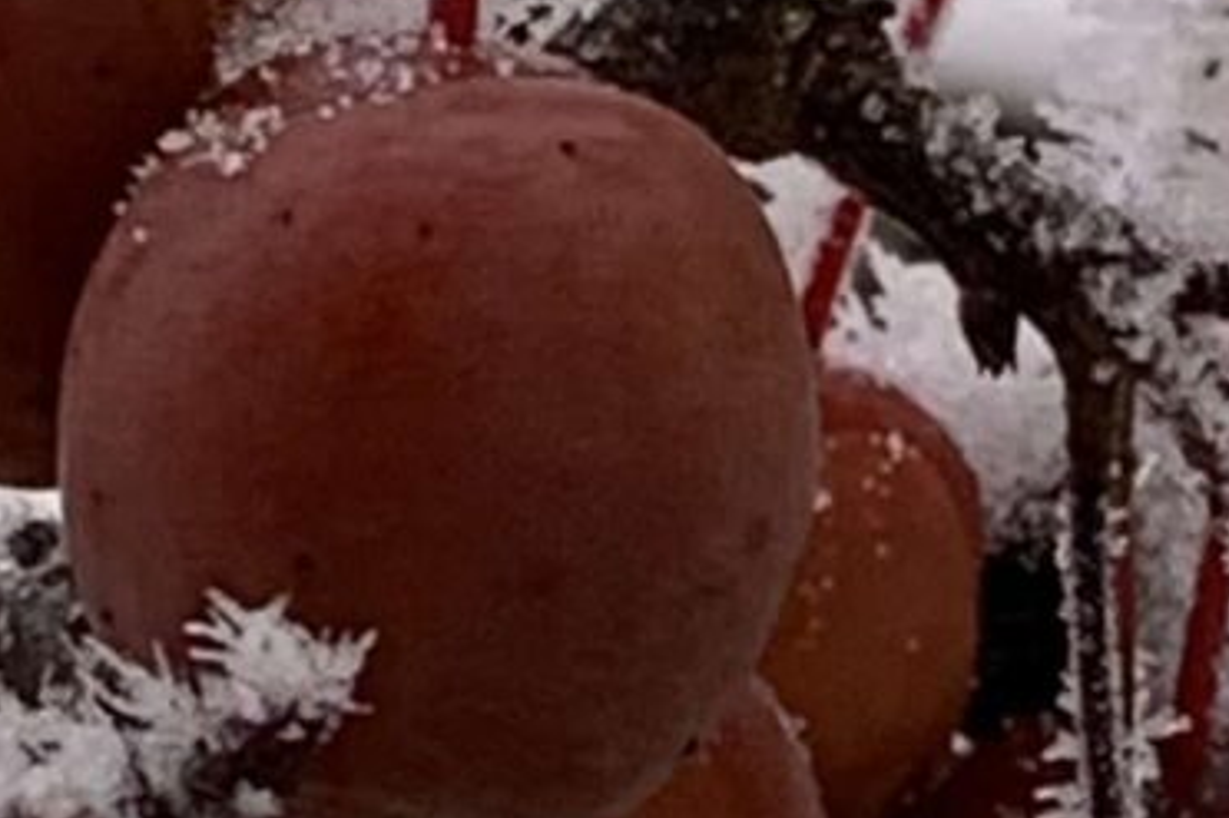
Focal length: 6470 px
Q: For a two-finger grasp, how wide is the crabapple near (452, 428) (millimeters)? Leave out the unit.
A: 19
